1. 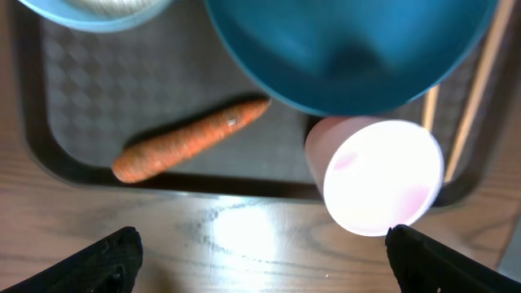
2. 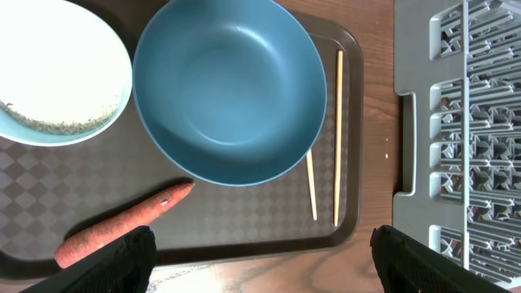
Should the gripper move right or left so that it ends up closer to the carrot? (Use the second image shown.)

Left.

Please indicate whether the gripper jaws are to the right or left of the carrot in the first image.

Right.

